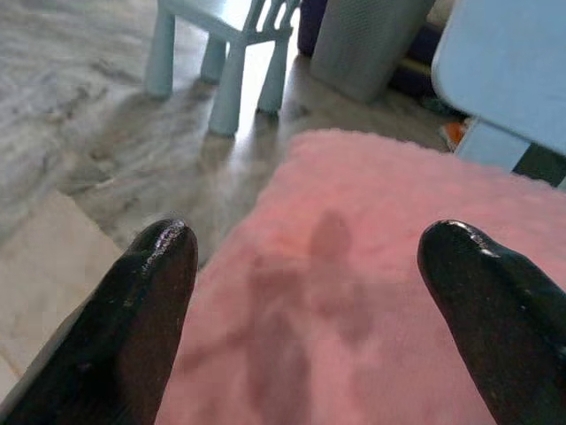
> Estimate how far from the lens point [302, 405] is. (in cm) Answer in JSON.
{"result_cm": 12.6}
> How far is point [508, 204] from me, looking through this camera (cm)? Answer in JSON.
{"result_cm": 19.3}
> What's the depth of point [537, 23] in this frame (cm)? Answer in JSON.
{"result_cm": 25.4}
